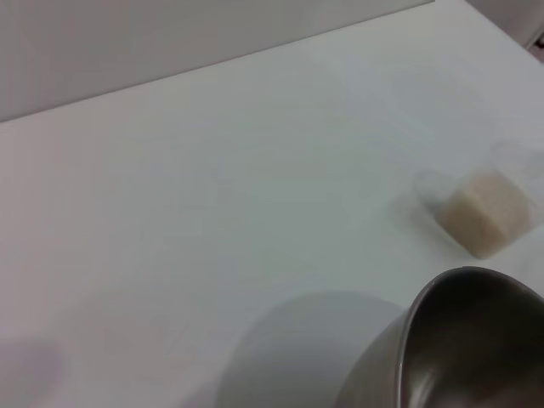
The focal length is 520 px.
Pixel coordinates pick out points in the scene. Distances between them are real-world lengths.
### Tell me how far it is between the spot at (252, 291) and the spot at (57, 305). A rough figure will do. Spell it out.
Twelve centimetres

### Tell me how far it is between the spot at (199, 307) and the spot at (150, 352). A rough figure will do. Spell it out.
Four centimetres

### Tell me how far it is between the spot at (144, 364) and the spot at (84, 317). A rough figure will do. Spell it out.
Four centimetres

